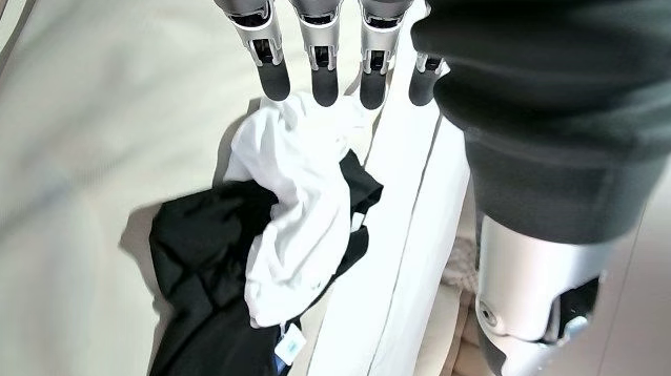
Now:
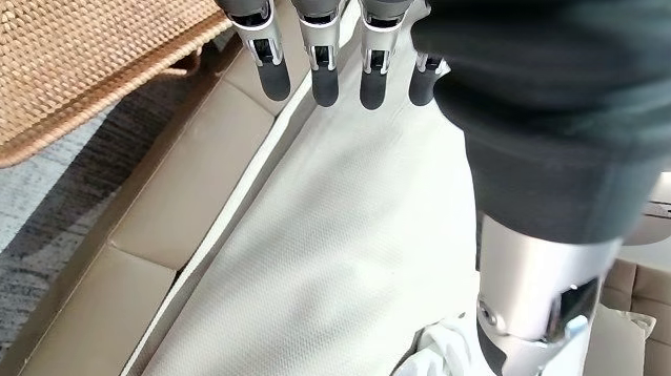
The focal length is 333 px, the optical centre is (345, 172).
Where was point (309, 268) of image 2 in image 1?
[132, 43]
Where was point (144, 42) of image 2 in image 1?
out of view
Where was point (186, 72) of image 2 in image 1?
out of view
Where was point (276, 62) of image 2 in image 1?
on the gripper
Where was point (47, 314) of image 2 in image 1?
out of view
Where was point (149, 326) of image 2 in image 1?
out of view
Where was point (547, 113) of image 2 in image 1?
on the gripper
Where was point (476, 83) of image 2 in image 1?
on the gripper
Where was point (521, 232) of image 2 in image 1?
on the gripper
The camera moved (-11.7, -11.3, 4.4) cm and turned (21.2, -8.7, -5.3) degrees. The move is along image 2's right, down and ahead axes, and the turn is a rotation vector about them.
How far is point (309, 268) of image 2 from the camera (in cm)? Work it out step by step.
Same point in image 1: (132, 43)
Lens distortion: small
Without the rotation = (132, 43) rotated by (-21.2, 8.7, 5.3) degrees = (215, 163)
Disparity in y = 163 - 268 = -105 px
Pixels from centre = 163 - 172 = -9 px
Depth = (focal length · move down - pixels from centre · move ahead) / disparity = (333 · (-11.3) - (-9) · 4.4) / (-105) = (-3762.9 - (-39.6)) / (-105) = -3723.3 / (-105) = 35.5 cm
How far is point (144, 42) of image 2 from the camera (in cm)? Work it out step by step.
Same point in image 1: out of view, so can't triangulate
Depth by eye ≈ 43.1 cm
